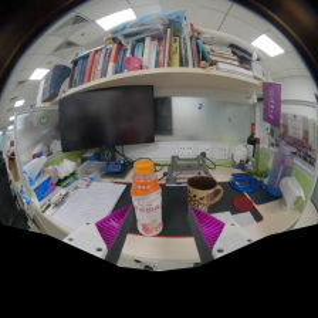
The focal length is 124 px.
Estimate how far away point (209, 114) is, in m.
0.668
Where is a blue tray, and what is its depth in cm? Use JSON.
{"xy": [250, 183], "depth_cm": 44.6}
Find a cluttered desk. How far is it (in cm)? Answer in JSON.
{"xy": [168, 208], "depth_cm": 39.6}
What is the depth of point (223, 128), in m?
0.683
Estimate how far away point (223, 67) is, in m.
0.365
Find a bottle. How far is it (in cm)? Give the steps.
Pixel: (147, 198)
Opposite edges: (132, 198), (161, 196)
Apparent size = √((161 − 132)² + (198 − 196)²) = 29 px
Actual size ≈ 6.0 cm
Distance = focal length × actual size ÷ apparent size = 124 × 6.0 ÷ 29 = 25.7 cm
